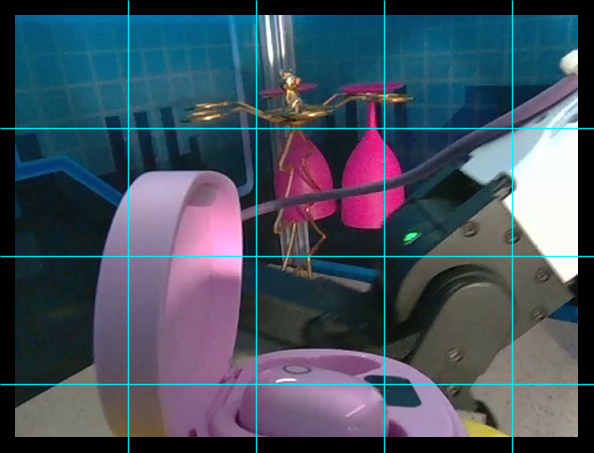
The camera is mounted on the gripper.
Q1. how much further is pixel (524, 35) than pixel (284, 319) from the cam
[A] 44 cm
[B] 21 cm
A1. A

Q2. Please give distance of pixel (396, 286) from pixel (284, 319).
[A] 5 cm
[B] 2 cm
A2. A

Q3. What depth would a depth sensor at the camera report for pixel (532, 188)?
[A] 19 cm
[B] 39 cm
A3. A

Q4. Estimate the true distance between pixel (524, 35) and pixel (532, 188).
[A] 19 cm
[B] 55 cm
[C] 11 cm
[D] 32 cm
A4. B

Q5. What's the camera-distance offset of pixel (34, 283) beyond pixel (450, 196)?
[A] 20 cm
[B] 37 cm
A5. B

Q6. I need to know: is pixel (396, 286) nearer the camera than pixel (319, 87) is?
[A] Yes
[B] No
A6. A

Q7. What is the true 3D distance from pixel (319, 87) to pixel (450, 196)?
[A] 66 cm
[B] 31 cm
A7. A

